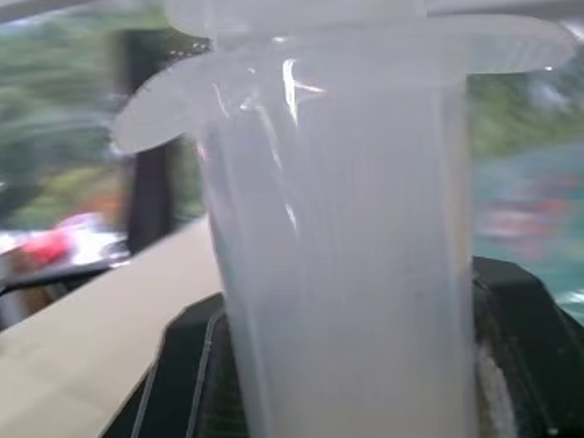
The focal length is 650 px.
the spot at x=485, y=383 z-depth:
7 centimetres
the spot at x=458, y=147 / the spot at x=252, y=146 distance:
2 centimetres
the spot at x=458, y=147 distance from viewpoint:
7 centimetres
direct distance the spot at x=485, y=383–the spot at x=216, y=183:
4 centimetres
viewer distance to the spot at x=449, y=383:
8 centimetres
